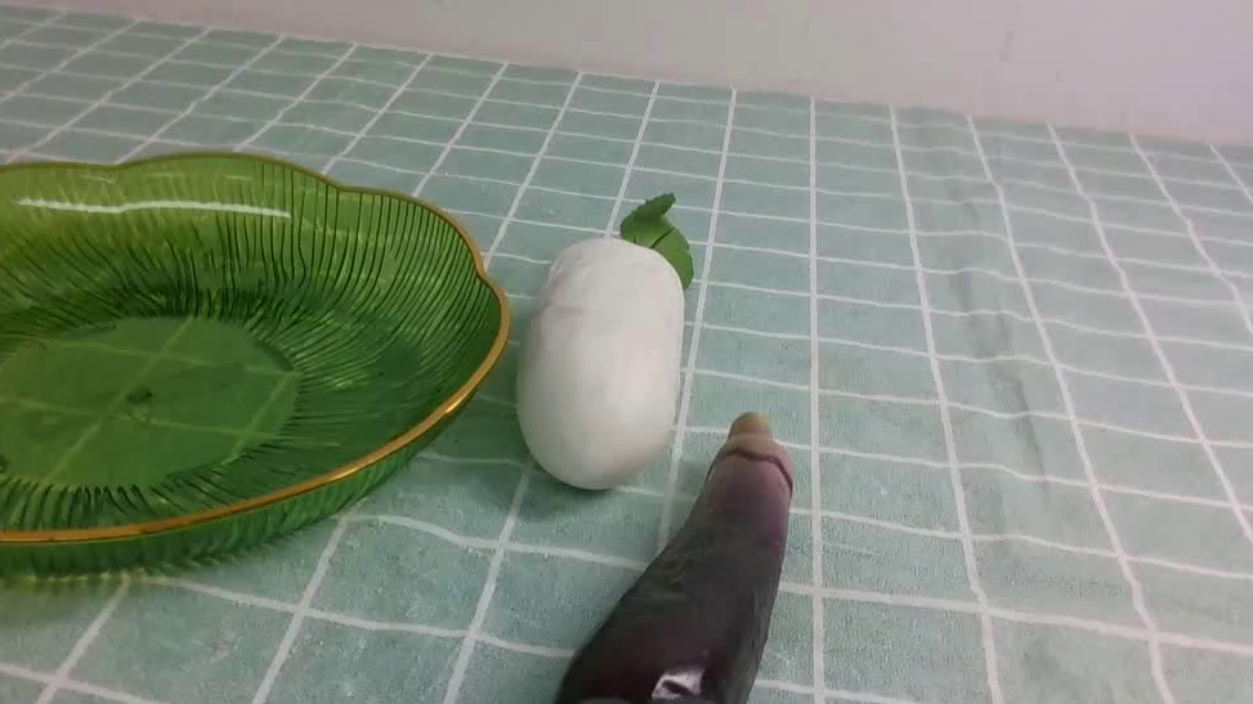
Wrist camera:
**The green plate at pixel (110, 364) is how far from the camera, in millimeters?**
approximately 419mm

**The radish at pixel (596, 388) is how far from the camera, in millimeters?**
approximately 353mm

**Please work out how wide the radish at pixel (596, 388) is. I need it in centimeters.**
approximately 4.9cm

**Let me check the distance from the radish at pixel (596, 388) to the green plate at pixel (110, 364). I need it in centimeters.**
approximately 18.7cm

